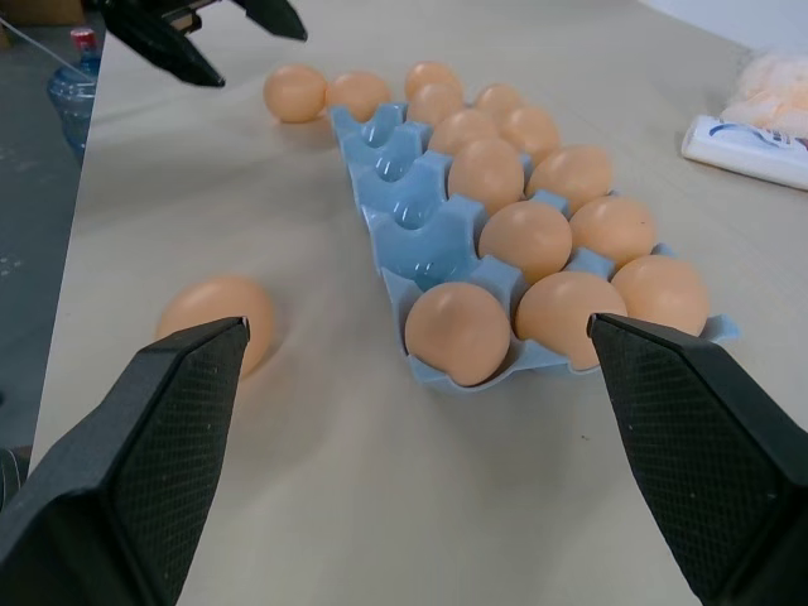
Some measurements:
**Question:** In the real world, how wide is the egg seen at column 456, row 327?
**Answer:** approx. 4.0 centimeters

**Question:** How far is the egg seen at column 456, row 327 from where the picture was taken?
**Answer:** approx. 18.5 centimeters

